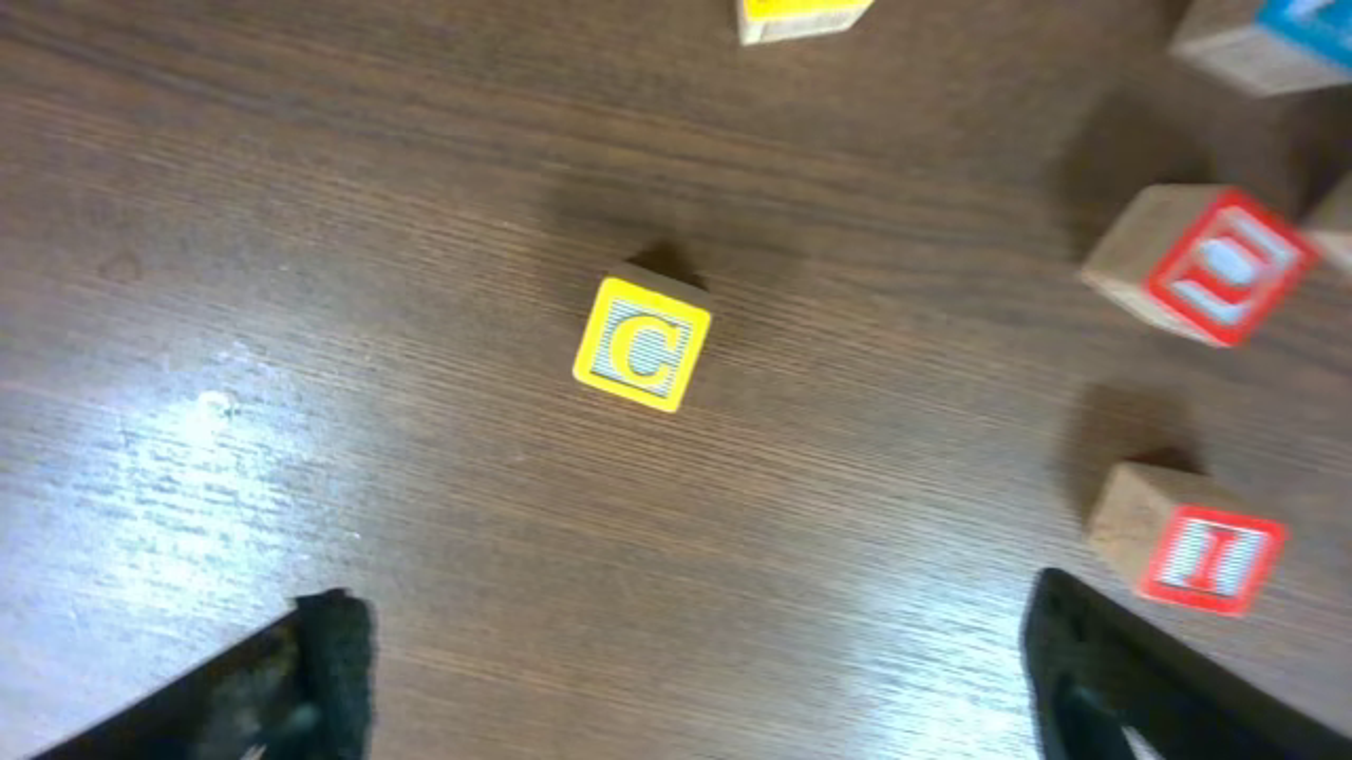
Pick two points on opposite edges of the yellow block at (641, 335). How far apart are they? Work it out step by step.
Actual span ≈ 3.0 cm
Opposite edges: (589, 318), (697, 355)
Span in pixels = sqrt((697 - 589)^2 + (355 - 318)^2) = 114 px
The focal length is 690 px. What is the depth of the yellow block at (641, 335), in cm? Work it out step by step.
Distance = focal length * actual span / span in pixels = 690 * 3.0 / 114 = 18.2 cm
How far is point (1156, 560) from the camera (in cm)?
19.0
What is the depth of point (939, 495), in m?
0.220
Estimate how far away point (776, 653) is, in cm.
24.2
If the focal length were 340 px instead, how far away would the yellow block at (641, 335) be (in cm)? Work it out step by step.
Distance = focal length * actual span / span in pixels = 340 * 3.0 / 114 = 8.9 cm
